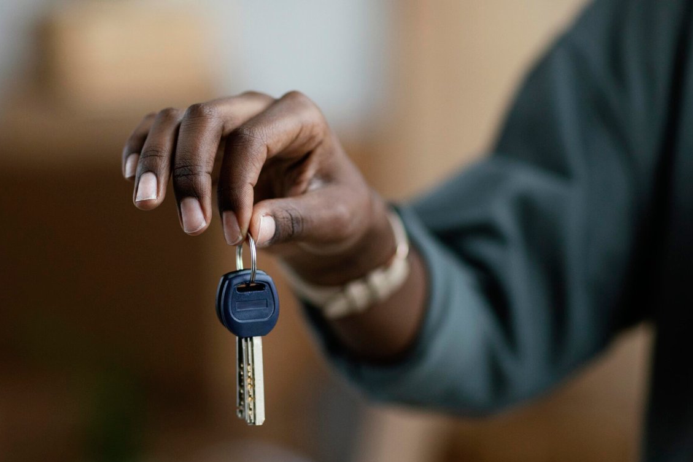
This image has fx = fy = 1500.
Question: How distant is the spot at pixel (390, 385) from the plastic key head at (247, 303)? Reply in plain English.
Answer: Straight-line distance, the plastic key head at (247, 303) to the spot at pixel (390, 385): 26.0cm.

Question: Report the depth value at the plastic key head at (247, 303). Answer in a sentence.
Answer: The distance between the lens and the plastic key head at (247, 303) is 62.0cm.

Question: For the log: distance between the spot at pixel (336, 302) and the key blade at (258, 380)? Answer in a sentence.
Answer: Measured point to point, the spot at pixel (336, 302) and the key blade at (258, 380) are 18.2cm apart.

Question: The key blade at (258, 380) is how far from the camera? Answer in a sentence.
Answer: From the lens, the key blade at (258, 380) is about 61.7cm away.

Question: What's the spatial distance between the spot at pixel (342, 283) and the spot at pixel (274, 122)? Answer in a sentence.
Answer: Measured point to point, the spot at pixel (342, 283) and the spot at pixel (274, 122) are 15.7cm apart.

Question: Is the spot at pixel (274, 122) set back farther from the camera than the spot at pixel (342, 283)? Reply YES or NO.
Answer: NO.

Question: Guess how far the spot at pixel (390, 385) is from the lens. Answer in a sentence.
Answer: In camera coordinates, the spot at pixel (390, 385) has a depth of 85.9cm.

